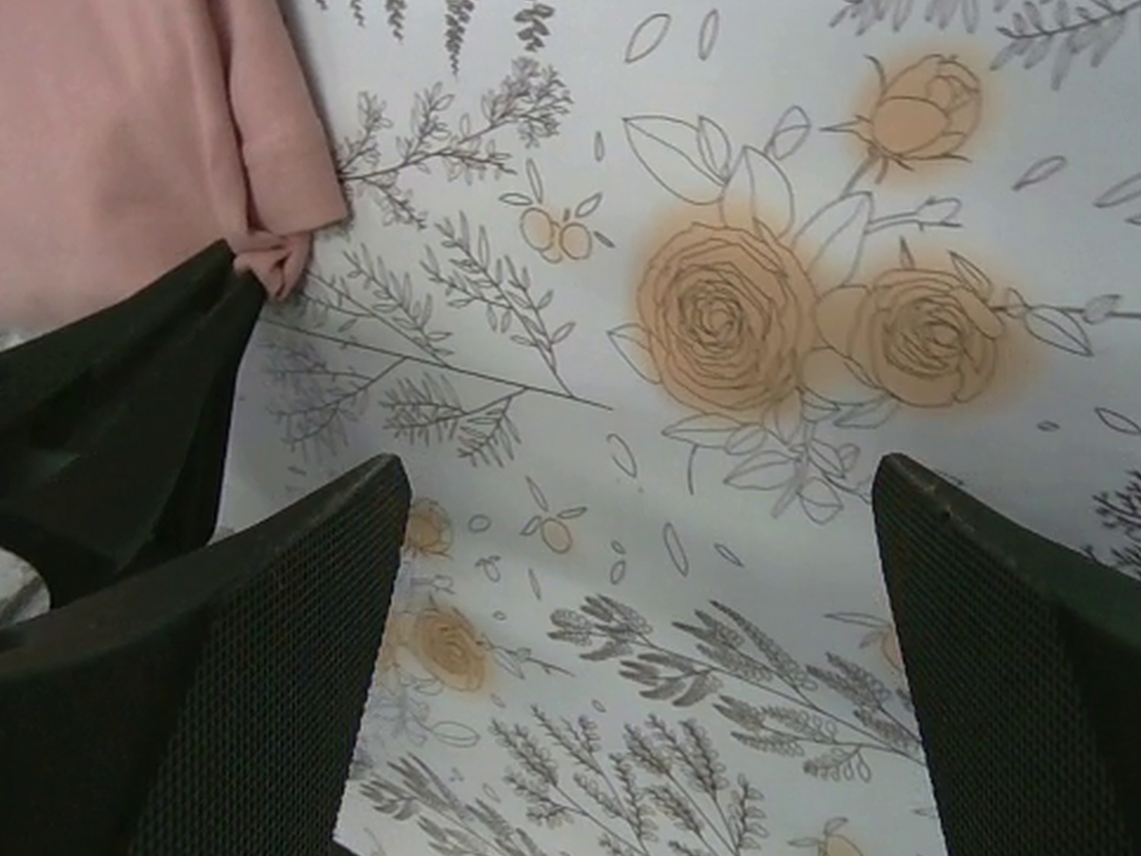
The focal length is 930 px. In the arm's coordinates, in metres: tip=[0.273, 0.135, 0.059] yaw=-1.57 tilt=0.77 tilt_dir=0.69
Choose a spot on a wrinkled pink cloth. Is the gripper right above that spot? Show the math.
Wrinkled pink cloth: pixel (104, 114)
Spot straight below the gripper: (764, 389)
Gap right in the image ≈ -0.176 m
Gap up in the image ≈ 0.050 m
Image right, in the arm's axes = (cos(yaw), sin(yaw)) = (cos(-1.57), sin(-1.57)) = (0.001, -1.000)
Image up, in the arm's axes = (-sin(yaw), cos(yaw)) = (1.000, 0.001)
Move = gap right × image right + gap up × image up = -0.176 × (0.001, -1.000) + 0.050 × (1.000, 0.001) = (0.050, 0.176) m
Goal = tip + move = (0.273, 0.135) + (0.050, 0.176) = (0.323, 0.311) m
Distance to move = √(0.050² + 0.176²) = 0.183 m
Lined up (within 0.02 m)? 0.183 ≥ 0.02, so no
